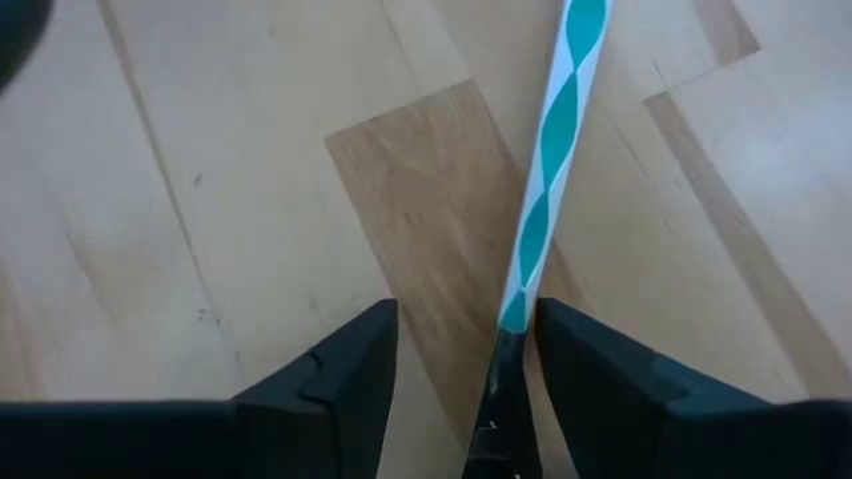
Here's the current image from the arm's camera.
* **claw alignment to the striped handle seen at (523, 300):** right by 12 mm; up by 9 mm
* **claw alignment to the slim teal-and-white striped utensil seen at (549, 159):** right by 19 mm; up by 39 mm
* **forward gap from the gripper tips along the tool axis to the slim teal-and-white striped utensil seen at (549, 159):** 8 mm
